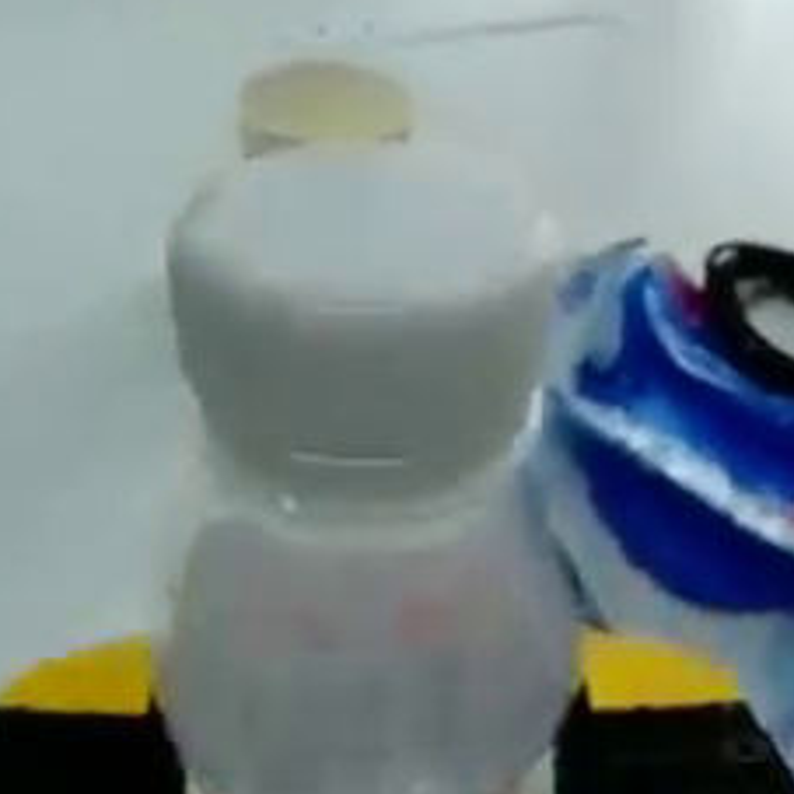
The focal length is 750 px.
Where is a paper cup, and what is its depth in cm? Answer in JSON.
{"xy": [327, 106], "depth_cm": 27.7}
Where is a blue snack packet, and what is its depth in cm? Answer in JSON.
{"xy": [725, 505], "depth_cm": 21.1}
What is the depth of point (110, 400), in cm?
26.7
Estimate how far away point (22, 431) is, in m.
0.254
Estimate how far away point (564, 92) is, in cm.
46.5
